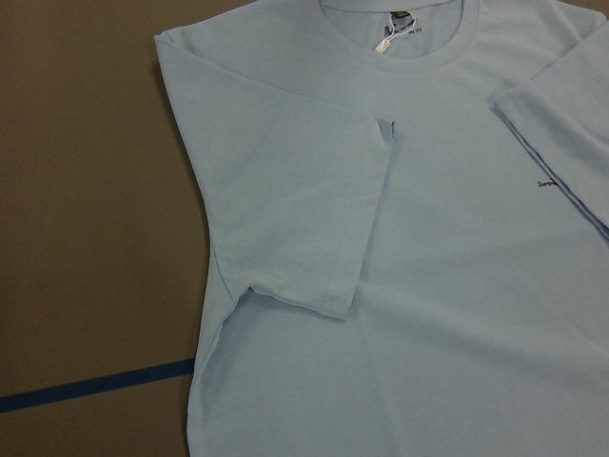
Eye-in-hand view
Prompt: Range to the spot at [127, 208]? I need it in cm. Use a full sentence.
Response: The estimated depth of the spot at [127, 208] from the camera is 34.3 cm.

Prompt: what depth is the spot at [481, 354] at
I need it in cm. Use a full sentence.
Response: From where the picture was taken, the spot at [481, 354] is about 34.3 cm away.

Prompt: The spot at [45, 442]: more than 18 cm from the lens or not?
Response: Yes.

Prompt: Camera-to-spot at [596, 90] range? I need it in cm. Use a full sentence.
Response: The camera depth at the spot at [596, 90] is 45.2 cm.

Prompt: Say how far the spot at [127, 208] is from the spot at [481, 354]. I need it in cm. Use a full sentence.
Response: Measured point to point, the spot at [127, 208] and the spot at [481, 354] are 29.7 cm apart.

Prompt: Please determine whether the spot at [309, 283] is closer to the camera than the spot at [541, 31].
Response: Yes.

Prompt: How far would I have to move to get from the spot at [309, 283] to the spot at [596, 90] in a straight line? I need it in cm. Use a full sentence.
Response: The straight-line distance between the spot at [309, 283] and the spot at [596, 90] is 36.5 cm.

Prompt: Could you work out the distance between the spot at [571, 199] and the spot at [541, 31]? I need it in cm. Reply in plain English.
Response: Straight-line distance, the spot at [571, 199] to the spot at [541, 31]: 19.5 cm.

